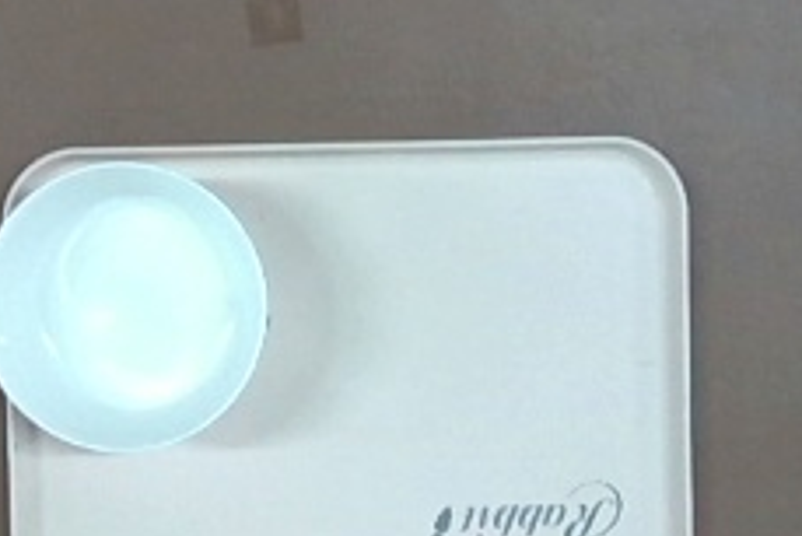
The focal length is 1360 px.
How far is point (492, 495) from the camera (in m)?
0.613
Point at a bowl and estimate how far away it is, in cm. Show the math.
Position in the image: (124, 289)
Endpoints: (120, 162), (120, 450)
Size in the image = 450 - 162 = 288 px
Actual size ~ 12.3 cm
Distance = focal length * actual size / size in the image = 1360 * 12.3 / 288 = 58.1 cm
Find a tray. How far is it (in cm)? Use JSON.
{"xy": [450, 450], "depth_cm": 61.3}
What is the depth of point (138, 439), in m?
0.581
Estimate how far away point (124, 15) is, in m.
0.611
